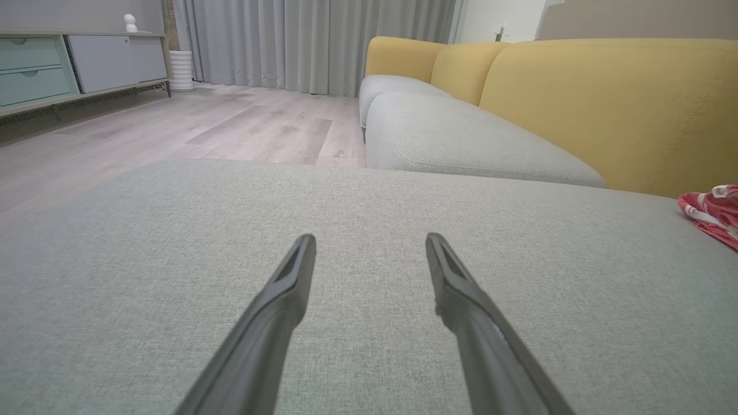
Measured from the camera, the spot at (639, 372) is 7 in away.
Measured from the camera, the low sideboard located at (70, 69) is 57 in away.
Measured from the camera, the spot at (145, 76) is 81 in away.
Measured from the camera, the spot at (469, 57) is 68 in away.
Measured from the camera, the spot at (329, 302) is 8 in away.
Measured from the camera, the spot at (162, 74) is 88 in away.
